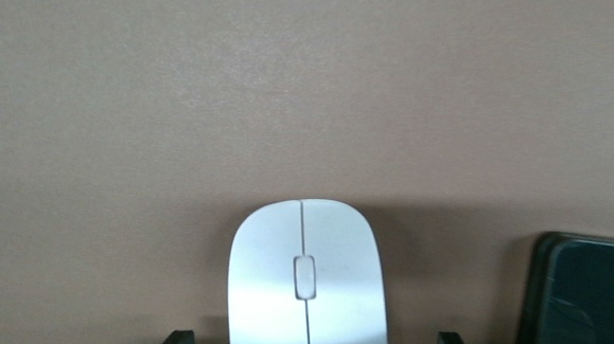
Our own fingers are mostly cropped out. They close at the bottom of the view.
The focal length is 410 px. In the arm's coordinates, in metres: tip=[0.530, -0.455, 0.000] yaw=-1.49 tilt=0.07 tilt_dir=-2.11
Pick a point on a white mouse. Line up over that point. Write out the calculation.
White mouse: pixel (305, 321)
Spot straight below the gripper: (316, 341)
Offset right in the image ≈ -0.004 m
Offset up in the image ≈ 0.015 m
Image right, in the arm's axes = (cos(yaw), sin(yaw)) = (cos(-1.49), sin(-1.49)) = (0.081, -0.997)
Image up, in the arm's axes = (-sin(yaw), cos(yaw)) = (0.997, 0.081)
Move = offset right × image right + offset up × image up = -0.004 × (0.081, -0.997) + 0.015 × (0.997, 0.081) = (0.015, 0.005) m
Goal = tip + move = (0.530, -0.455) + (0.015, 0.005) = (0.545, -0.450) m
Length of the move = √(0.015² + 0.005²) = 0.016 m
Lined up already (within 0.02 m)? 0.016 < 0.02, so yes
